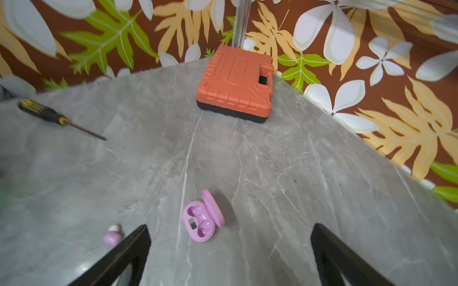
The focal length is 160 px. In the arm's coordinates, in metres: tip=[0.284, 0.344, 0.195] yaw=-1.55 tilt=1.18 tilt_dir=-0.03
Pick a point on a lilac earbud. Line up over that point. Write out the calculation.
Lilac earbud: at (113, 236)
Going straight down, the gripper lands at: (211, 267)
Gap right in the picture ≈ -0.141 m
Gap up in the picture ≈ 0.033 m
Picture right, in the arm's axes = (cos(yaw), sin(yaw)) = (cos(-1.55), sin(-1.55)) = (0.021, -1.000)
Picture up, in the arm's axes = (-sin(yaw), cos(yaw)) = (1.000, 0.021)
Move = gap right × picture right + gap up × picture up = -0.141 × (0.021, -1.000) + 0.033 × (1.000, 0.021) = (0.030, 0.142) m
New position = tip + move = (0.284, 0.344) + (0.030, 0.142) = (0.314, 0.486) m
Length of the move = √(0.030² + 0.142²) = 0.145 m
Lined up before the move (within 0.02 m)? 0.145 ≥ 0.02, so no
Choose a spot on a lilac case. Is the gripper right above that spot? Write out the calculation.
Lilac case: at (202, 216)
Going straight down, the gripper lands at: (211, 267)
Gap right in the picture ≈ -0.018 m
Gap up in the picture ≈ 0.060 m
Picture right, in the arm's axes = (cos(yaw), sin(yaw)) = (cos(-1.55), sin(-1.55)) = (0.021, -1.000)
Picture up, in the arm's axes = (-sin(yaw), cos(yaw)) = (1.000, 0.021)
Move = gap right × picture right + gap up × picture up = -0.018 × (0.021, -1.000) + 0.060 × (1.000, 0.021) = (0.060, 0.019) m
New position = tip + move = (0.284, 0.344) + (0.060, 0.019) = (0.344, 0.363) m
Length of the move = √(0.060² + 0.019²) = 0.063 m
Lined up (within 0.02 m)? 0.063 ≥ 0.02, so no
